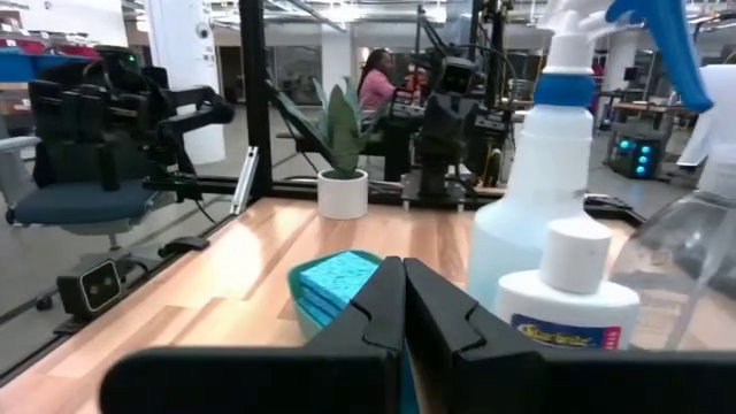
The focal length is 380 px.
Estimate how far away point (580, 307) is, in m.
0.171
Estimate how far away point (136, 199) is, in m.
1.777
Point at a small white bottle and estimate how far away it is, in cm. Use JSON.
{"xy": [570, 309], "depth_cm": 17.2}
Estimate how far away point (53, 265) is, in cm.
223.7
